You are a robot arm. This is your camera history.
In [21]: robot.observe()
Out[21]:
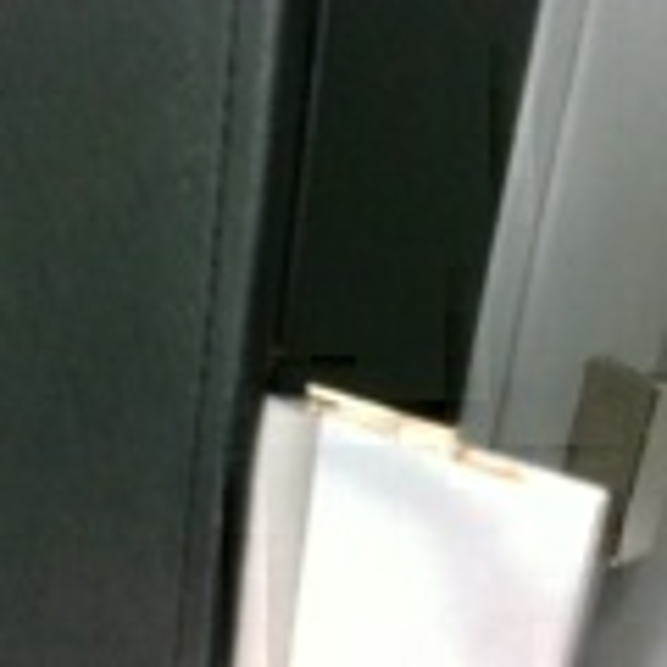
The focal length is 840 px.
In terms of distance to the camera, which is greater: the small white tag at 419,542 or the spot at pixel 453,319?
the spot at pixel 453,319
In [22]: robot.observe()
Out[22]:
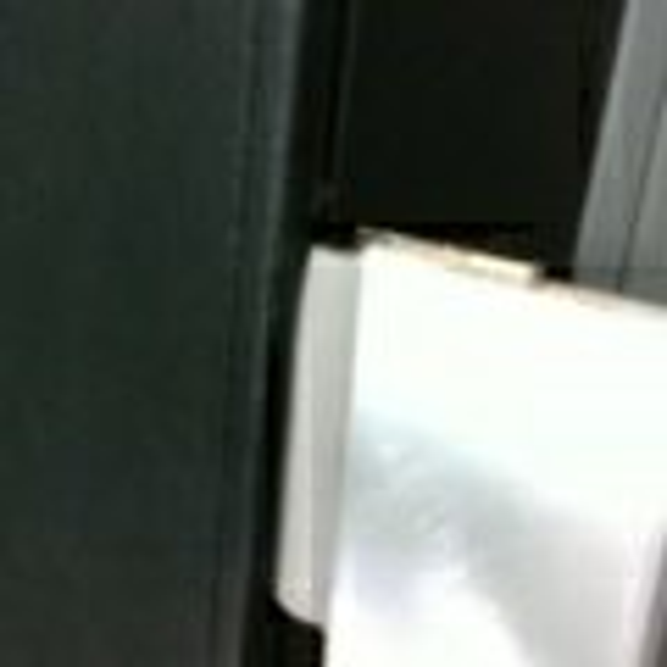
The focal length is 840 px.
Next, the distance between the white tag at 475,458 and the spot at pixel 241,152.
3.9 cm
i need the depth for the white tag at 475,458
6.9 cm
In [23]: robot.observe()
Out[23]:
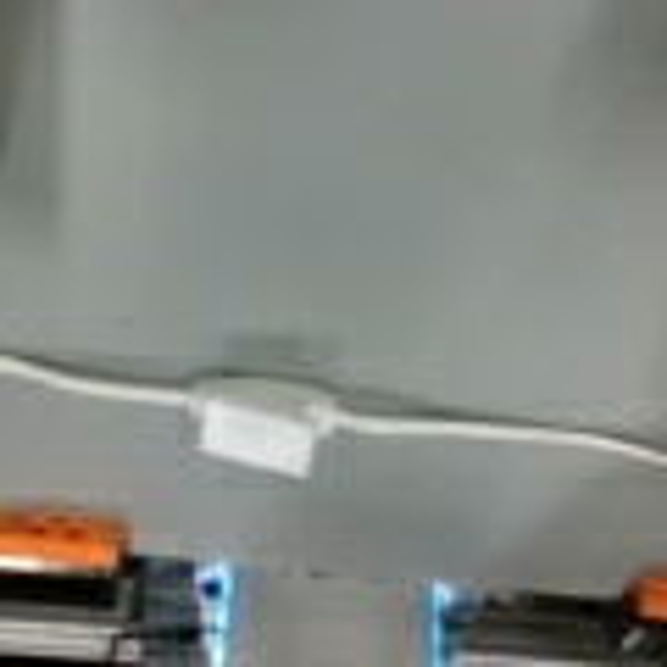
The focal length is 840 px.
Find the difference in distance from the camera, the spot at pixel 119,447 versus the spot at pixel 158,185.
8.5 cm
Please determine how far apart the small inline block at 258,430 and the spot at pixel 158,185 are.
10.1 cm
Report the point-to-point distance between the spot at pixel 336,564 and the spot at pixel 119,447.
12.9 cm
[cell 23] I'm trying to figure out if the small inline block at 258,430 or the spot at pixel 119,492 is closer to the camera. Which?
the small inline block at 258,430
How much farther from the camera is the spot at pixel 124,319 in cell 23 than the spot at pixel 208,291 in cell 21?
22.6 cm
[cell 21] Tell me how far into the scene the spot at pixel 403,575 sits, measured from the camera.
8.7 cm
